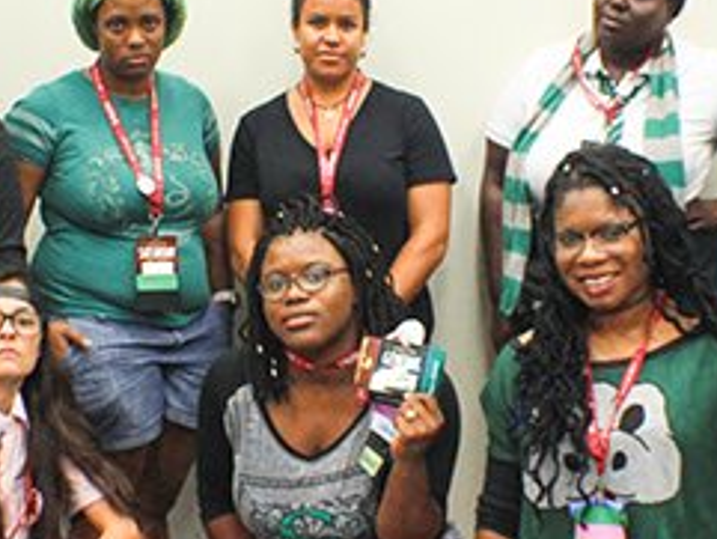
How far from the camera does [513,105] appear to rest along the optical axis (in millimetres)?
3669

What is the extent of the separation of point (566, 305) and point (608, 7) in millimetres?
1129

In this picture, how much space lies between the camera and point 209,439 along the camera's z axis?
3.09m

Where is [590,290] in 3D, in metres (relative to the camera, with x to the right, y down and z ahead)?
(0.41, 0.04, 2.55)

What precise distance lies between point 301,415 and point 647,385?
0.76m

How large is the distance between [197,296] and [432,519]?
92 centimetres

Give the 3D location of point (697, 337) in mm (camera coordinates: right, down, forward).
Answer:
(612, 124, 2587)

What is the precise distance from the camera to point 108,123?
3438 mm

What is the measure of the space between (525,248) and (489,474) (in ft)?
3.30

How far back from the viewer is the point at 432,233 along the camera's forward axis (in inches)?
139

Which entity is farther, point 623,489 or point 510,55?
point 510,55

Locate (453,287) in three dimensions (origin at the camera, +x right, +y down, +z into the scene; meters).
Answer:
(0.27, 0.05, 3.99)

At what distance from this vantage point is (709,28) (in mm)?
3992

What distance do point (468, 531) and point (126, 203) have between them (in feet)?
4.73

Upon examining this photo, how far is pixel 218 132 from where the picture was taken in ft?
12.3

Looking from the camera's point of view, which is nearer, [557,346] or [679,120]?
[557,346]

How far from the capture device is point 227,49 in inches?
154

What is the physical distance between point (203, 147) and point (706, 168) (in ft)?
4.12

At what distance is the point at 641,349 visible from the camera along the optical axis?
2.58 metres

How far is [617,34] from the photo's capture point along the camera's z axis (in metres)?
3.47

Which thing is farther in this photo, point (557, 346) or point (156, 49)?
point (156, 49)
